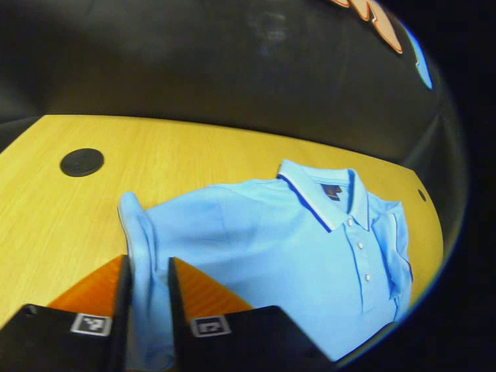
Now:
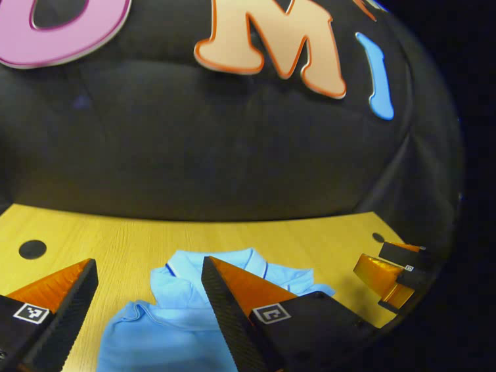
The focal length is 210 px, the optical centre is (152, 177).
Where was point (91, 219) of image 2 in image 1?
[161, 124]
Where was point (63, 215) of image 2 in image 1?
[120, 120]
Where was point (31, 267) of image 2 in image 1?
[82, 189]
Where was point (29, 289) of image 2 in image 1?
on the gripper
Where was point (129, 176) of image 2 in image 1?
[225, 67]
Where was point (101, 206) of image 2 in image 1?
[178, 106]
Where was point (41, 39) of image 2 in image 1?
out of view
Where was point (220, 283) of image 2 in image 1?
on the gripper
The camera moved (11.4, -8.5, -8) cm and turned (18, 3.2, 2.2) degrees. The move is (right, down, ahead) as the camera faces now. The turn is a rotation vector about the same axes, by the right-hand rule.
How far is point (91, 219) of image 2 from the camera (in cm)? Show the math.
Match in image 1: (161, 124)
Lens distortion: too large to triangulate
Estimated depth ≈ 39.0 cm
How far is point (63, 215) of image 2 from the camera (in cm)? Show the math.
Match in image 1: (120, 120)
Lens distortion: too large to triangulate
Estimated depth ≈ 39.4 cm
